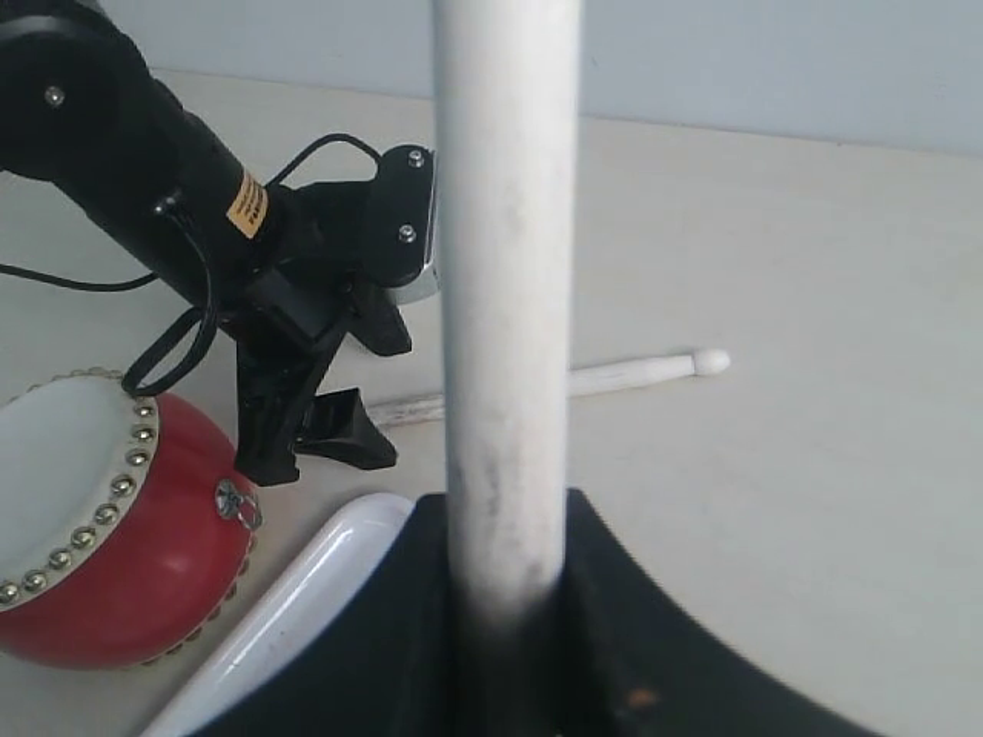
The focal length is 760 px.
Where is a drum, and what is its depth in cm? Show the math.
Pixel: (131, 518)
Edge pixels: (130, 396), (130, 664)
Span in the image = 664 − 396 = 268 px
Actual span ≈ 12.5 cm
Distance from the camera = focal length × actual span / span in the image = 760 × 12.5 / 268 = 35.4 cm
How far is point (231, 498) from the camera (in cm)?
37.0
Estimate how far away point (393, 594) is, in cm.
8.6
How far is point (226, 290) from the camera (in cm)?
30.8
